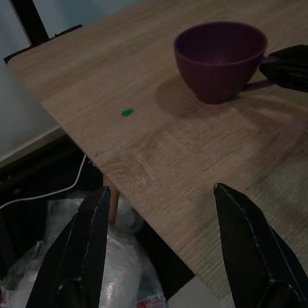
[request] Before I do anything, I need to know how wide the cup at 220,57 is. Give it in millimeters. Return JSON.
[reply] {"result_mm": 98}
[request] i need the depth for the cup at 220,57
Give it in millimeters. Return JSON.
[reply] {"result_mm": 342}
